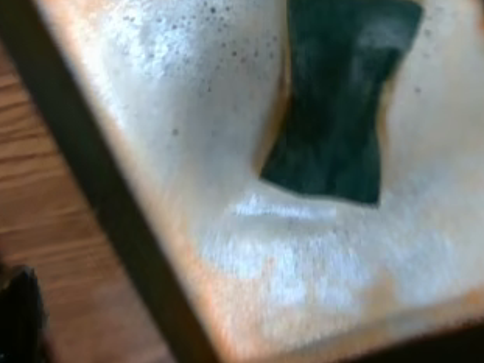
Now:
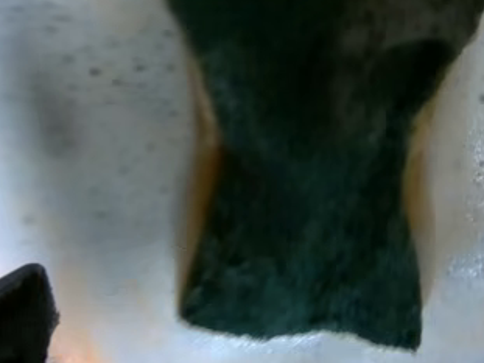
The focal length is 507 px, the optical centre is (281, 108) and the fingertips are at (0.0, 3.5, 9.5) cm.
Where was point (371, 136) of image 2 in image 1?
[365, 91]
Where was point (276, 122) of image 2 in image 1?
[325, 78]
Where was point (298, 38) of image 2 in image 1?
[337, 42]
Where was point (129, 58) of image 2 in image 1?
[253, 49]
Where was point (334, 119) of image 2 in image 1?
[351, 76]
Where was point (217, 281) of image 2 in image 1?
[284, 157]
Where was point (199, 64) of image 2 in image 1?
[291, 52]
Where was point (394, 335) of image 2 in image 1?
[365, 198]
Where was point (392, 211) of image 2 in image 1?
[371, 130]
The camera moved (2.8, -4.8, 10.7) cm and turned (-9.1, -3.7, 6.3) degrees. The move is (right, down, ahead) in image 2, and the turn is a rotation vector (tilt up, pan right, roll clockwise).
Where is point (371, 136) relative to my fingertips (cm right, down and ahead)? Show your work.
Same point in image 1: (365, 91)
Lens distortion: small
Corrected for the turn = (365, 91) rotated by (9.1, 3.7, -6.3) degrees = (394, -3)
Shift in y = -3 - 136 = -139 px
Pixels from centre = -3 - 108 = -111 px
Depth = (focal length × move down - pixels from centre × move ahead) / shift = (507 × (-4.8) - (-111) × 10.7) / (-139) = (-2433.6 - (-1187.7)) / (-139) = -1245.9 / (-139) = 9.0 cm
Right of the camera = (x - centre x) × depth / focal length = (371 - 281) × 9.0 / 507 = 1.6 cm
Down from the camera = (y - centre y) × depth / focal length = (136 - 108) × 9.0 / 507 = 0.5 cm
From the fingertips = (right, down, depth) - fingertips = (1.6, 0.5, 9.0) - (0.0, 3.5, 9.5) = (1.6, -3.0, -0.5) cm
Between the fingers? no
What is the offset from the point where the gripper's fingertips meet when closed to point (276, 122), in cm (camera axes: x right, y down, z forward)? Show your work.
Same point in image 1: (325, 78)
Lens distortion: small
Corrected for the turn = (325, 78) rotated by (9.1, 3.7, -6.3) degrees = (351, -11)
Shift in y = -11 - 122 = -133 px
Pixels from centre = -11 - 108 = -119 px
Depth = (focal length × move down - pixels from centre × move ahead) / shift = (507 × (-4.8) - (-119) × 10.7) / (-133) = (-2433.6 - (-1273.3)) / (-133) = -1160.3 / (-133) = 8.7 cm
Right of the camera = (x - centre x) × depth / focal length = (276 - 281) × 8.7 / 507 = -0.1 cm
Down from the camera = (y - centre y) × depth / focal length = (122 - 108) × 8.7 / 507 = 0.2 cm
From the fingertips = (right, down, depth) - fingertips = (-0.1, 0.2, 8.7) - (0.0, 3.5, 9.5) = (-0.1, -3.3, -0.8) cm
Between the fingers? no
